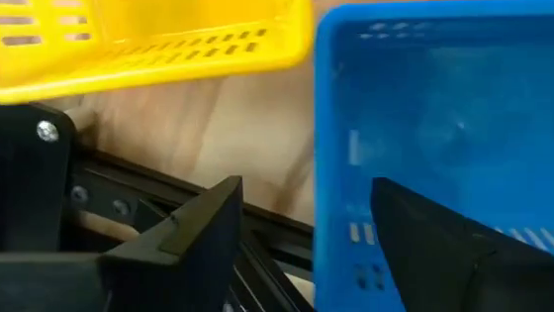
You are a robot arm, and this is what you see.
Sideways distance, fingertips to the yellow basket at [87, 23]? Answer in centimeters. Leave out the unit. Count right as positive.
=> -10.0
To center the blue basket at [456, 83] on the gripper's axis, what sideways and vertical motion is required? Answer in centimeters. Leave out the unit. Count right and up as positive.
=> (6.6, 2.9)
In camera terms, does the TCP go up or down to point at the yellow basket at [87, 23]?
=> up
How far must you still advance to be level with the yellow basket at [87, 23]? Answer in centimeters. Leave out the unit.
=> 5.8
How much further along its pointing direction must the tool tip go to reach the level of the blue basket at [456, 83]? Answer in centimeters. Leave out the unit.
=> 4.4
